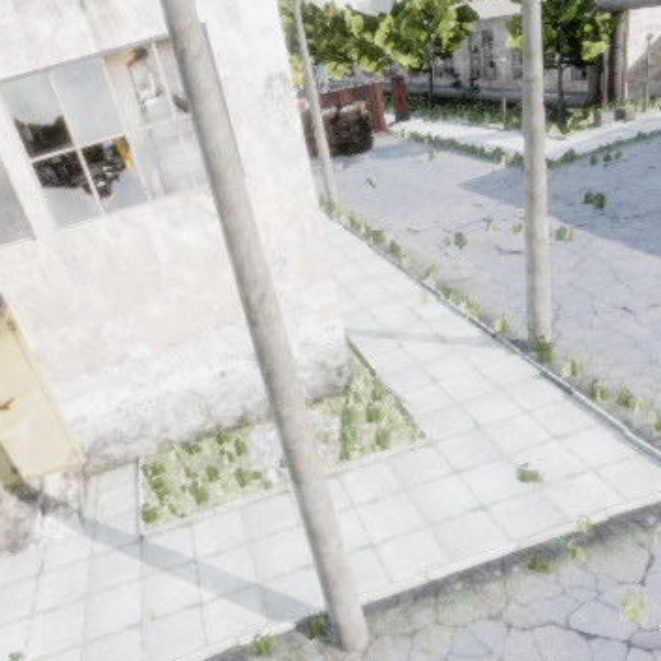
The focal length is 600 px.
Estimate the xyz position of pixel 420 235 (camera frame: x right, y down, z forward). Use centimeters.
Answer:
(322, -343, 2308)

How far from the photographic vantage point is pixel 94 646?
8.88 meters

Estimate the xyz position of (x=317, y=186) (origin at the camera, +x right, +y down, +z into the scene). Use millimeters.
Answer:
(-868, -7711, 33585)

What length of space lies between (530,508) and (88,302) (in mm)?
8996

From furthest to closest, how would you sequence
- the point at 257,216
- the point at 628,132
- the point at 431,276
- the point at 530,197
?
the point at 628,132 > the point at 431,276 > the point at 530,197 > the point at 257,216

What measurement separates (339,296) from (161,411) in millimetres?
8131

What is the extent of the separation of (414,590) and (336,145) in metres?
34.7

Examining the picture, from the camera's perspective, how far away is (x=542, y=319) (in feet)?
45.8

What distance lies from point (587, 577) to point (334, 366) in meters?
6.84

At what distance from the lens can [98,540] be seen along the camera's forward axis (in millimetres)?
11121

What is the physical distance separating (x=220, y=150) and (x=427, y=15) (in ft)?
138

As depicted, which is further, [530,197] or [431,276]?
[431,276]

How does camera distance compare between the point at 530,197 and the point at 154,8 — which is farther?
the point at 530,197

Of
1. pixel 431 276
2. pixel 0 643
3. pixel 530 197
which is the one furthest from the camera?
pixel 431 276

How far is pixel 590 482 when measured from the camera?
10.3m

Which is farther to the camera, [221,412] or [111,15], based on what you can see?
[221,412]

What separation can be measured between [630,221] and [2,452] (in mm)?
19094

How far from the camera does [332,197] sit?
29032mm

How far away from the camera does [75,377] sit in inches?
478

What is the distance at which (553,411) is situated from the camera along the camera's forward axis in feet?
40.2

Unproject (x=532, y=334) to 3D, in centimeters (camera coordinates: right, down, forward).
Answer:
(453, 16, 1418)

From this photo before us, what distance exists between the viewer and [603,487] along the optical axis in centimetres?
1018

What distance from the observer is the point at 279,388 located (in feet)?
20.6
